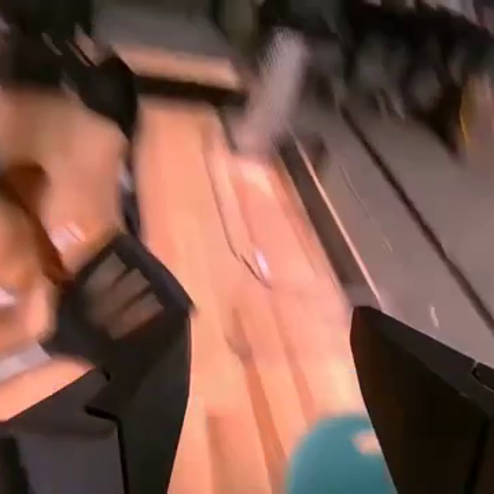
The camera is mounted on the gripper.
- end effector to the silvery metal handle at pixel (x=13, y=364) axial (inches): 7
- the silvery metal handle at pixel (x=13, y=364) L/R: left
